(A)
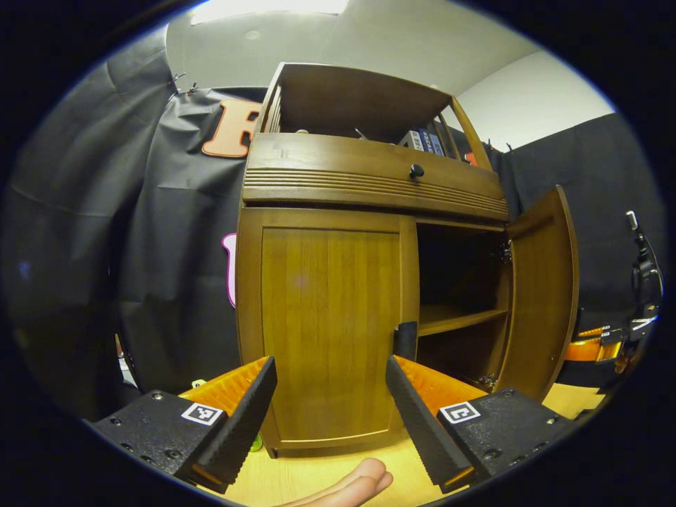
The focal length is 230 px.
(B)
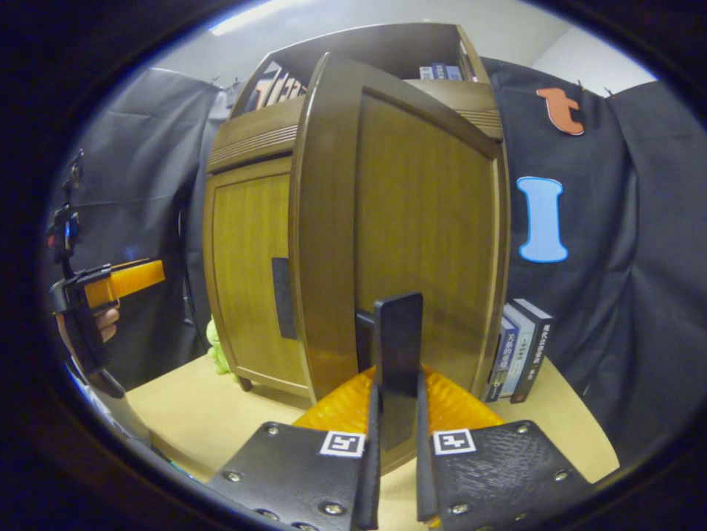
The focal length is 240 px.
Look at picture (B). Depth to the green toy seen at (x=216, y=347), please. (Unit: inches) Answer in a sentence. That's 21.5 inches.
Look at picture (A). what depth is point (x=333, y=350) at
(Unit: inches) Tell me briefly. 11.4 inches or so.
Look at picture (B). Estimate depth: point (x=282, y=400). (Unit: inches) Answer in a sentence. It's roughly 19.1 inches from the lens.
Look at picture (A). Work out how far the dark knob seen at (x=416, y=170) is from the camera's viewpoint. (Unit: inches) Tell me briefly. Around 13.2 inches.
